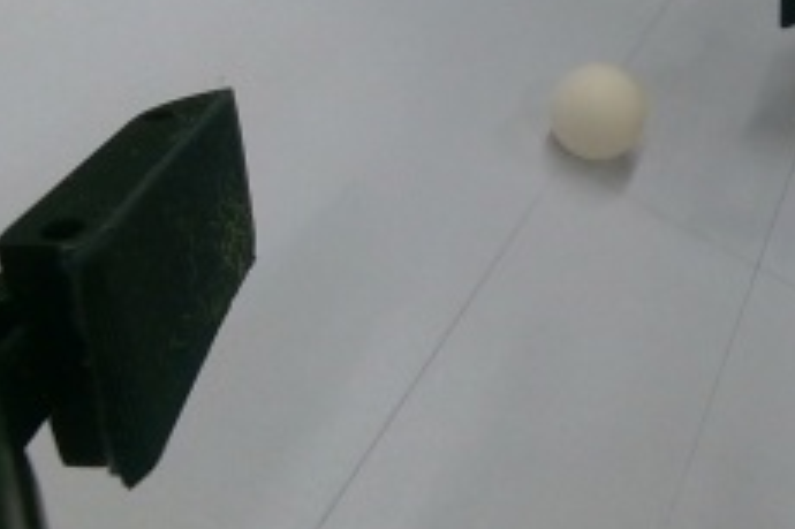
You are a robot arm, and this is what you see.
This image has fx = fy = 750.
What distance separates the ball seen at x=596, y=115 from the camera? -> About 301 mm
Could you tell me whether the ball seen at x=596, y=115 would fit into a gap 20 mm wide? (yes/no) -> No
